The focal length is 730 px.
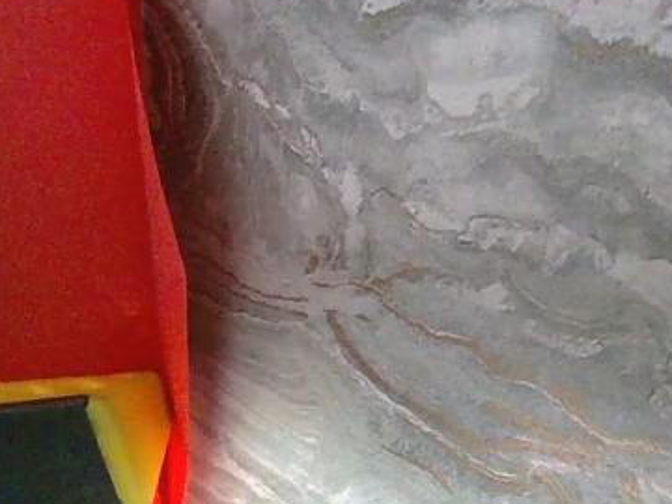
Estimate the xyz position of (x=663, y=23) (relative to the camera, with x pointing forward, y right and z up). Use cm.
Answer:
(9.5, 4.4, 3.1)

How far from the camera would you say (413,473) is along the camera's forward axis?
144 millimetres

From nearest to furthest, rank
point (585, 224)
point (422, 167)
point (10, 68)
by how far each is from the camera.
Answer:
1. point (585, 224)
2. point (422, 167)
3. point (10, 68)

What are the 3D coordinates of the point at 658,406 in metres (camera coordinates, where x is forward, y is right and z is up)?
(0.105, 0.048, -0.023)

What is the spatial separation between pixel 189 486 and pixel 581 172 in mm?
150

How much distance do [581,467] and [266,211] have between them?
0.275ft

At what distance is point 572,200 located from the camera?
0.358 feet

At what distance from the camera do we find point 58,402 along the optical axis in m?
0.16

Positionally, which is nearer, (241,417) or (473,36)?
(473,36)

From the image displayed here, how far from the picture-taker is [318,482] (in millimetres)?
166

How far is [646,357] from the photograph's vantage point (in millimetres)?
105

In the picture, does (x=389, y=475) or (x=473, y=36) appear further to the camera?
(x=389, y=475)

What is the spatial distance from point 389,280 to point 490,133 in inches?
1.42

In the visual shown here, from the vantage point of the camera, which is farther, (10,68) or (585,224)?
(10,68)

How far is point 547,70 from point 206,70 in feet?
0.28

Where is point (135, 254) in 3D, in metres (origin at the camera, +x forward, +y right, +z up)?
(0.185, -0.050, -0.001)

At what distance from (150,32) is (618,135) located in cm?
12.0

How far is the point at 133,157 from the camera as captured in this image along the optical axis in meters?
0.18

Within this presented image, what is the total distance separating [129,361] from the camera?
0.630 ft

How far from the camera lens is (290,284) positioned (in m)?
0.16

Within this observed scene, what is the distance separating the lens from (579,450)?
4.55 inches

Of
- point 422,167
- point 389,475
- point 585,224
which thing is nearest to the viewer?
point 585,224

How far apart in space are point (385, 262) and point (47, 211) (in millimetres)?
91
